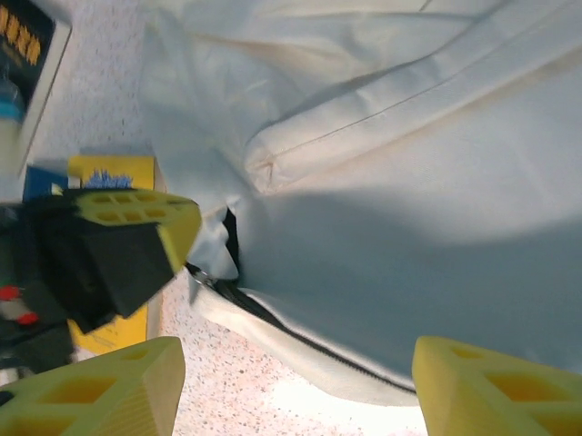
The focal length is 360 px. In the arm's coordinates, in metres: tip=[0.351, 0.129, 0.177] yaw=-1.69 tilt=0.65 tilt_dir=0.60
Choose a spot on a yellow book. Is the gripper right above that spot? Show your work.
Yellow book: at (97, 172)
Where the gripper would land: (402, 277)
Gap right in the picture ≈ -0.303 m
Gap up in the picture ≈ 0.093 m
Picture right, in the arm's axes = (cos(yaw), sin(yaw)) = (cos(-1.69), sin(-1.69)) = (-0.119, -0.993)
Picture up, in the arm's axes = (-sin(yaw), cos(yaw)) = (0.993, -0.119)
Move = gap right · picture right + gap up · picture up = -0.303 · (-0.119, -0.993) + 0.093 · (0.993, -0.119) = (0.128, 0.290) m
New position = tip + move = (0.351, 0.129) + (0.128, 0.290) = (0.479, 0.419) m
Distance to move = √(0.128² + 0.290²) = 0.317 m
Lined up (within 0.02 m)? 0.317 ≥ 0.02, so no
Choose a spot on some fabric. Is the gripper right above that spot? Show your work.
Fabric: at (388, 147)
Where the gripper would land: (402, 277)
Gap right in the picture ≈ -0.005 m
Gap up in the picture ≈ 0.081 m
Picture right, in the arm's axes = (cos(yaw), sin(yaw)) = (cos(-1.69), sin(-1.69)) = (-0.119, -0.993)
Picture up, in the arm's axes = (-sin(yaw), cos(yaw)) = (0.993, -0.119)
Move = gap right · picture right + gap up · picture up = -0.005 · (-0.119, -0.993) + 0.081 · (0.993, -0.119) = (0.081, -0.005) m
New position = tip + move = (0.351, 0.129) + (0.081, -0.005) = (0.432, 0.124) m
Distance to move = √(0.081² + (-0.005)²) = 0.081 m
Lined up (within 0.02 m)? 0.081 ≥ 0.02, so no
